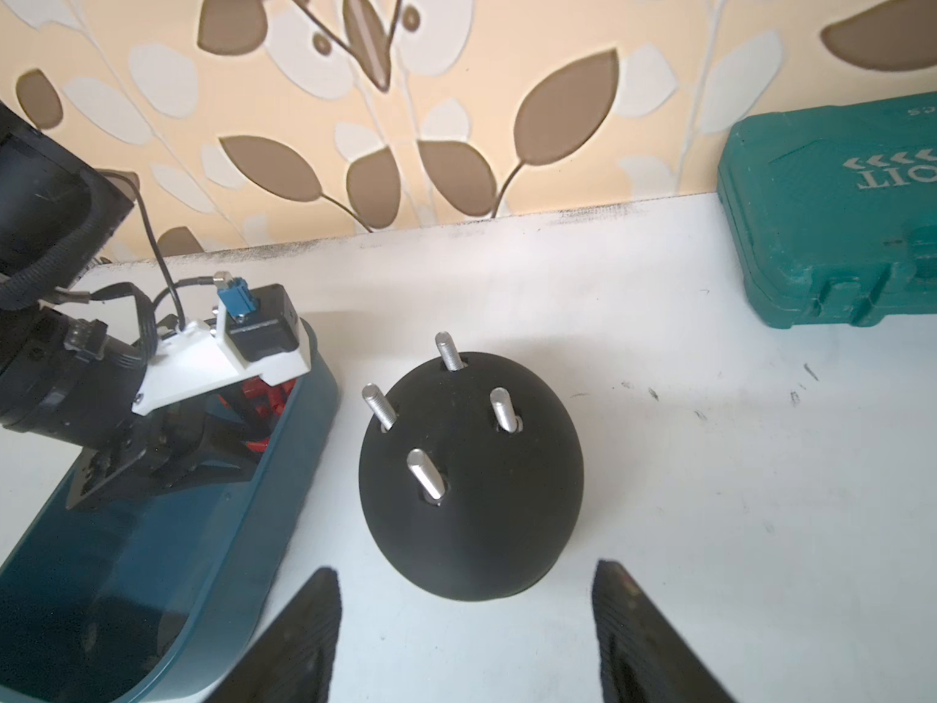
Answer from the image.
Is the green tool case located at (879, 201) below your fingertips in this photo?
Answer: no
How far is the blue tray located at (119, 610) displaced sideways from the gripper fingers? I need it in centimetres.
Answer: left 24.7 cm
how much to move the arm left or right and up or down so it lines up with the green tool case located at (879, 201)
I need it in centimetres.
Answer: right 27.4 cm and up 5.4 cm
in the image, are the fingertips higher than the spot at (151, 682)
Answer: yes
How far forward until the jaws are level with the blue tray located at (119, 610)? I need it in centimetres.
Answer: 12.3 cm
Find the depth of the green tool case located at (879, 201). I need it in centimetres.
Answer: 26.9 cm
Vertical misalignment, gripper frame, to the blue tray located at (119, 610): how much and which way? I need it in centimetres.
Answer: down 19.5 cm
